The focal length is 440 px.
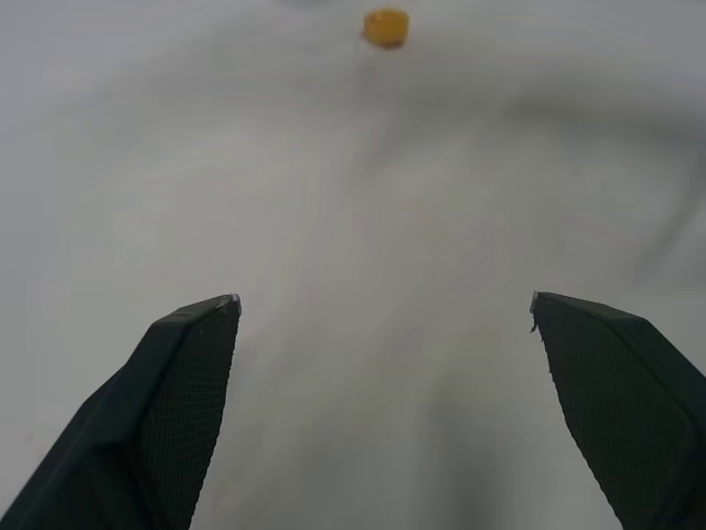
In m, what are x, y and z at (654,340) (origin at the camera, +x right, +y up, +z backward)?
(0.050, -0.012, -0.071)

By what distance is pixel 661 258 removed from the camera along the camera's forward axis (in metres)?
0.199

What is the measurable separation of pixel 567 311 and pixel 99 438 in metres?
0.085

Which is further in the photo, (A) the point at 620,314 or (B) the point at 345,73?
(B) the point at 345,73

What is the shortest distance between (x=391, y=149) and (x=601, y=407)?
0.588ft

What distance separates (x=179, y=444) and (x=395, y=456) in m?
0.084

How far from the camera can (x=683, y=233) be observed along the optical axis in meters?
0.209

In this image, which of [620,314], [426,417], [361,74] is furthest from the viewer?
[361,74]

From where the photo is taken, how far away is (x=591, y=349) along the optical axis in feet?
0.260

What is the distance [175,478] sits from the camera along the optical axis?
6.8cm

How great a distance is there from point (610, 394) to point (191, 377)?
0.232ft

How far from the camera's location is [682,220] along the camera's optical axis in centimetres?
21.4

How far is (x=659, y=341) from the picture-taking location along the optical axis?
0.071 meters

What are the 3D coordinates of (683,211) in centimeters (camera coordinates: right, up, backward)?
(16.8, 2.9, -21.8)

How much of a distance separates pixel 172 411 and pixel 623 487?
0.073 metres

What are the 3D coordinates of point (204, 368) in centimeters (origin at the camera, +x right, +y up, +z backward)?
(-2.7, -1.9, -8.0)

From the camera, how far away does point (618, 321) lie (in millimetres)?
76

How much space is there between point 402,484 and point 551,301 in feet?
0.239

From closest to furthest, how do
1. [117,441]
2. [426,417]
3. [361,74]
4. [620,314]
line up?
[117,441] < [620,314] < [426,417] < [361,74]

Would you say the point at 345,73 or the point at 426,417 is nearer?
the point at 426,417

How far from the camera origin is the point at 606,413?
0.074m

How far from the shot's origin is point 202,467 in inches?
3.06

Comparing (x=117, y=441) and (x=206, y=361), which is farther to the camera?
(x=206, y=361)
